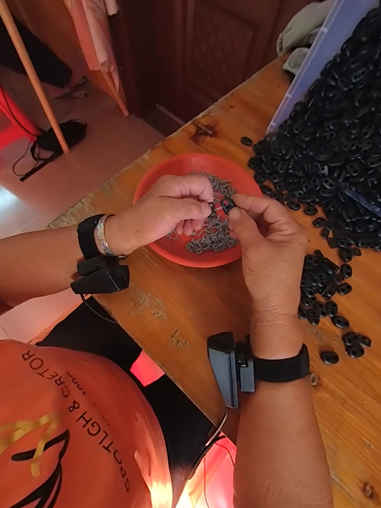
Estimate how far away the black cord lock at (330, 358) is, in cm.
29.4
